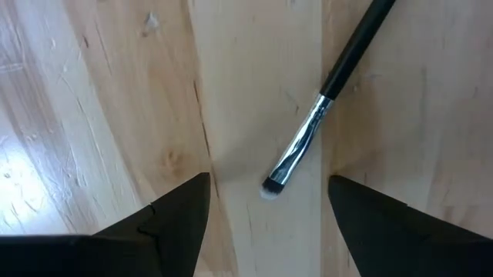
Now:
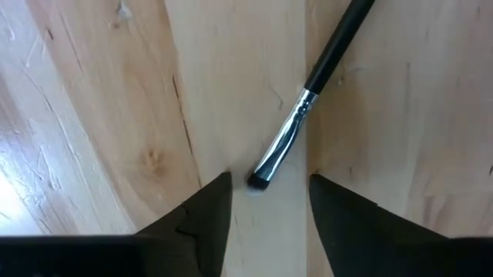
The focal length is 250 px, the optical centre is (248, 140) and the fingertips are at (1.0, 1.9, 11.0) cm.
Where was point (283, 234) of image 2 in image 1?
[296, 237]
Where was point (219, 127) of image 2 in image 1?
[237, 131]
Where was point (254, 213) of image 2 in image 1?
[269, 215]
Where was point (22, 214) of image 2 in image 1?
[50, 209]
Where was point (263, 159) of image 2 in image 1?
[278, 163]
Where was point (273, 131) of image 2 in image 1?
[288, 135]
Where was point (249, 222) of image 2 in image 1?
[263, 224]
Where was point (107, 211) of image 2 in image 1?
[127, 209]
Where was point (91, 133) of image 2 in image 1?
[116, 134]
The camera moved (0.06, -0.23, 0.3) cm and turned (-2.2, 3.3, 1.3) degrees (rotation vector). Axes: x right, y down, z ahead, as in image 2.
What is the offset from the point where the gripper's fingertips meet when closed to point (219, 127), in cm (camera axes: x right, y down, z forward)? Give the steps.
Match in image 1: (237, 131)
Lens distortion: small
Without the rotation = (237, 131) rotated by (2.2, -3.3, -1.3) degrees = (222, 122)
Parallax in y = 122 - 127 = -5 px, too small to triangulate
Estimated depth: about 9.4 cm
Right of the camera = (x - centre x) * depth / focal length = (219 - 248) * 9.4 / 250 = -1.1 cm
Down from the camera = (y - centre y) * depth / focal length = (127 - 140) * 9.4 / 250 = -0.5 cm
Offset = (right, down, depth) - fingertips = (-1.1, -0.5, 9.4) - (1.0, 1.9, 11.0) = (-2.1, -2.4, -1.6) cm
Would closing now pinch that exact spot? no
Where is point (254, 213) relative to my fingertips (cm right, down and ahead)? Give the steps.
Match in image 1: (269, 215)
Lens distortion: small
Without the rotation = (269, 215) rotated by (2.2, -3.3, -1.3) degrees = (256, 204)
Parallax in y = 204 - 213 = -9 px, too small to triangulate
Estimated depth: about 11.4 cm
Right of the camera = (x - centre x) * depth / focal length = (254 - 248) * 11.4 / 250 = 0.3 cm
Down from the camera = (y - centre y) * depth / focal length = (213 - 140) * 11.4 / 250 = 3.3 cm
Offset = (right, down, depth) - fingertips = (0.3, 3.3, 11.4) - (1.0, 1.9, 11.0) = (-0.7, 1.4, 0.4) cm
Would closing now pinch that exact spot? maybe
